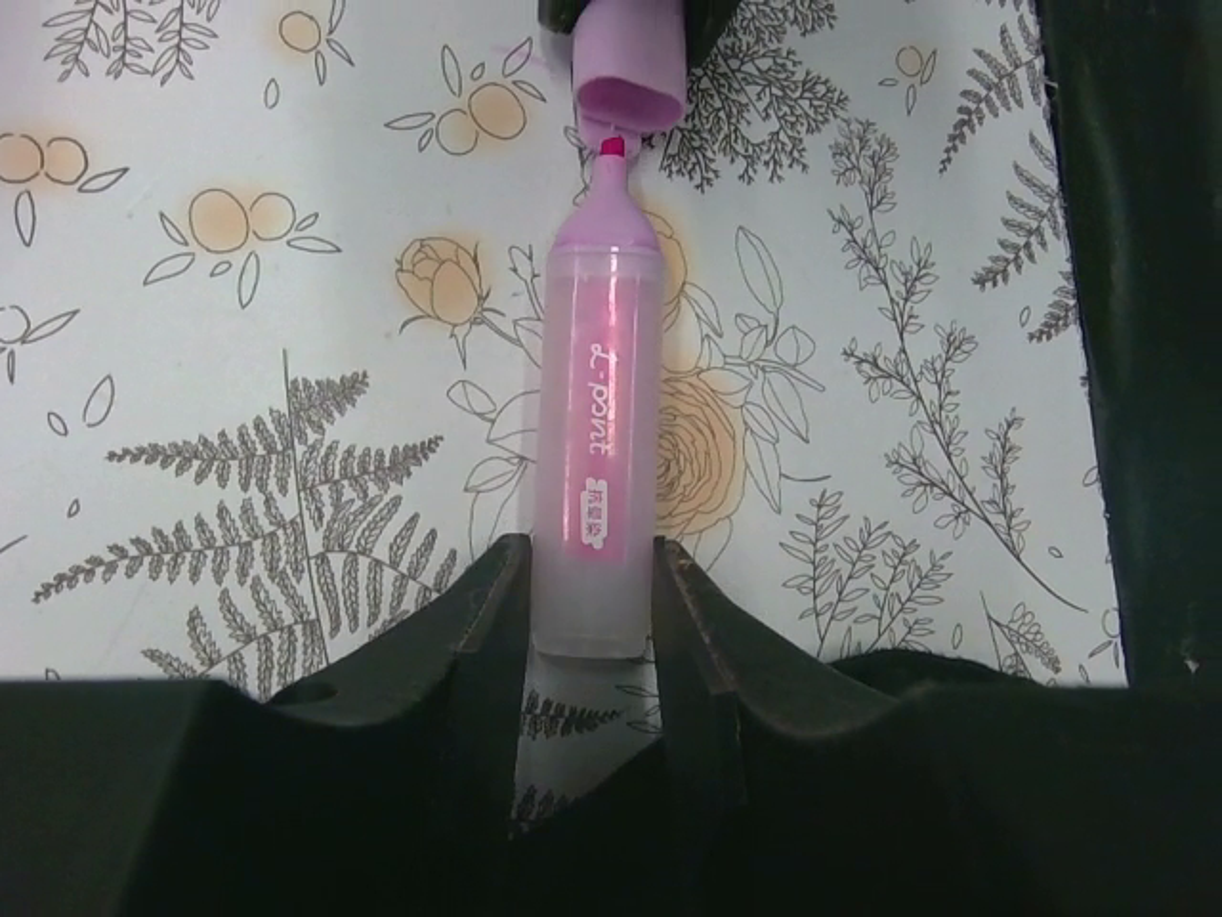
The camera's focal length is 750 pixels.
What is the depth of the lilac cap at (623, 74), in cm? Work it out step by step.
Actual size ≈ 2.2 cm
Endpoints: (573, 74), (686, 74)
Size in pixels = 686 − 573 = 113 px
Depth = focal length × actual size / size in pixels = 750 × 2.2 / 113 = 14.6 cm
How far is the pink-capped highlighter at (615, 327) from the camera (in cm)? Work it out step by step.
Actual size ≈ 2.3 cm
Endpoints: (545, 323), (662, 331)
Size in pixels = √((662 − 545)² + (331 − 323)²) = 117 px
Depth = focal length × actual size / size in pixels = 750 × 2.3 / 117 = 14.7 cm
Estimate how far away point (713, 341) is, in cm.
16.5
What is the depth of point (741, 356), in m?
0.166
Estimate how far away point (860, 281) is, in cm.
17.3
